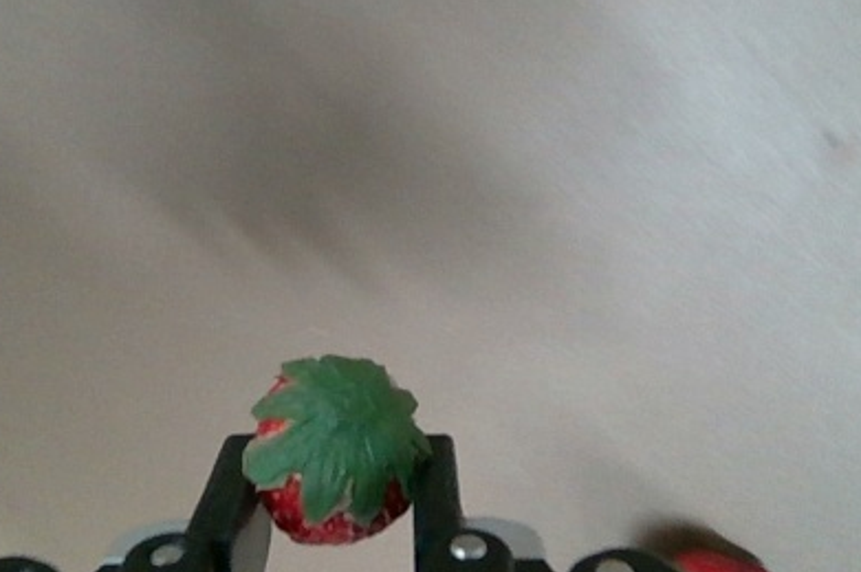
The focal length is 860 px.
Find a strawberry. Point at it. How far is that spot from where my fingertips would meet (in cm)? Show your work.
Where the fingertips would meet: pixel (339, 480), depth ≈ 16.4 cm
Strawberry: pixel (333, 454), depth ≈ 13.6 cm
Ahead = object depth − fingertip depth = 13.6 − 16.4 = -2.8 cm
Right of the fingertips ≈ 0.1 cm
Down from the fingertips ≈ -1.4 cm
Total distance = √(ahead² + right² + down²) = √((-2.8)² + 0.1² + (-1.4)²) = 3.1 cm
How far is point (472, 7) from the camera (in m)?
0.23
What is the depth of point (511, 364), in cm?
25.0
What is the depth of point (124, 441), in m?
0.28
